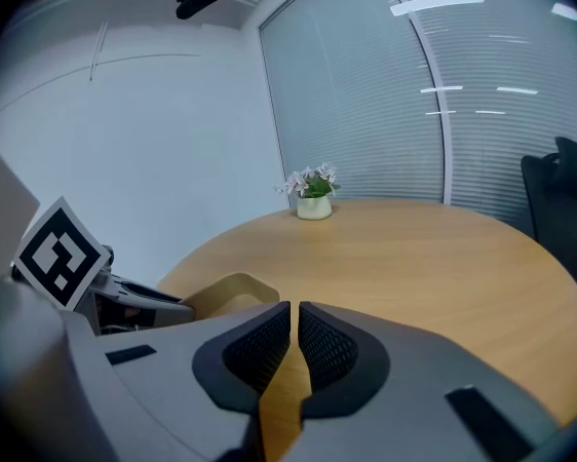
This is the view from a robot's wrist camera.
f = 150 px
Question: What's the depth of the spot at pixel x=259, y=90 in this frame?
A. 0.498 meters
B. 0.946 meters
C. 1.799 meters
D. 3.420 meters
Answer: B.

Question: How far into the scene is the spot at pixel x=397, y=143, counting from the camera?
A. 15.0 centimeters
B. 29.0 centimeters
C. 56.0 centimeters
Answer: C.

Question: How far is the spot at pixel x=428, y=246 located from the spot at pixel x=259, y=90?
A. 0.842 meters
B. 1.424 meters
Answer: B.

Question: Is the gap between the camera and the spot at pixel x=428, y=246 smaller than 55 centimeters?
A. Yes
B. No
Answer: A.

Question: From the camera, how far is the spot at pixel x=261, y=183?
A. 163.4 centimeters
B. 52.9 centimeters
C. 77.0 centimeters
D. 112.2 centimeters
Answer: D.

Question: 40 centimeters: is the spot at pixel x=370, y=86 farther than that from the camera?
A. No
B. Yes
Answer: B.

